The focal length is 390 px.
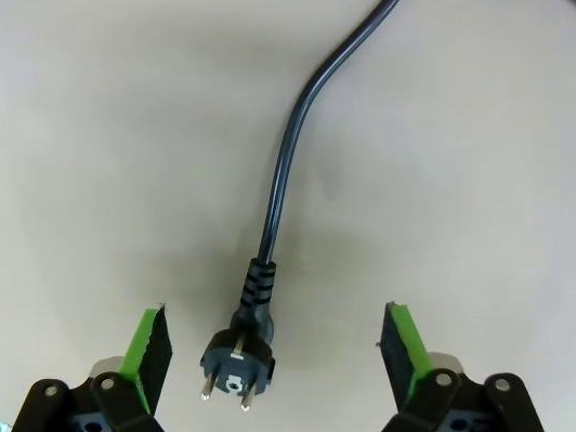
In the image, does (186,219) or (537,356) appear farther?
(537,356)

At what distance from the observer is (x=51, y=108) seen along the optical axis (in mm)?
171

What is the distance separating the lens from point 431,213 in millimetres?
191

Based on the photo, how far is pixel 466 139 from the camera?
7.06 inches

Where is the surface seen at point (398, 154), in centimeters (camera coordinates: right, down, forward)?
(5.3, -2.9, 18.2)

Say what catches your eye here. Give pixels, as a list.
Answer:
- cable (287, 155)

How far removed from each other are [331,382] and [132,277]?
0.434 ft

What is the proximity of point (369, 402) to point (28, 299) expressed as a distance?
22.6cm

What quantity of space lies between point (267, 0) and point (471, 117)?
0.368ft

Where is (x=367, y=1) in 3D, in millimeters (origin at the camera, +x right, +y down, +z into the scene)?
(38, -98, 159)

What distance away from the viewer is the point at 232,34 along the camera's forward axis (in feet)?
0.535

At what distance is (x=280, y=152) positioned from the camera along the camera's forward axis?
17.5cm

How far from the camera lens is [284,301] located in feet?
0.672

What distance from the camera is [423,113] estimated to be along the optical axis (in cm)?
17.6

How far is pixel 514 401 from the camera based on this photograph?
81 millimetres

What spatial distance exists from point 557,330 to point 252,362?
0.208 metres

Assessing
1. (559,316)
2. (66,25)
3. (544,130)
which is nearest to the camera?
(66,25)
